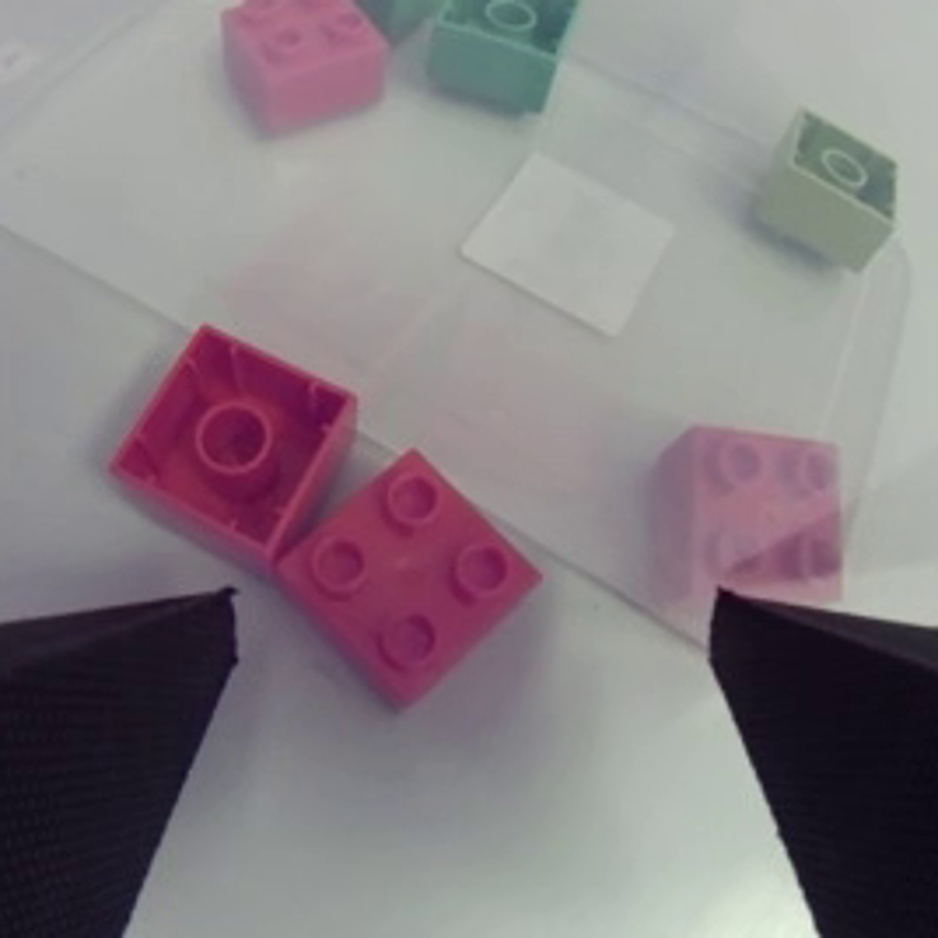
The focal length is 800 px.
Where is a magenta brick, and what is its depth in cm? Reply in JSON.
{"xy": [239, 442], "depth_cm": 13.8}
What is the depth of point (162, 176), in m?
0.18
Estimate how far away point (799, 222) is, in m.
0.20
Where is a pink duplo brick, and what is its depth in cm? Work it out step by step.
Pixel: (400, 575)
Opposite edges: (336, 643), (470, 509)
Apparent size = √((470 − 336)² + (643 − 509)²) = 190 px
Physical size ≈ 3.1 cm
Depth = focal length × physical size ÷ apparent size = 800 × 3.1 ÷ 190 = 13.1 cm
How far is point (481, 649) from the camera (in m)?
0.14
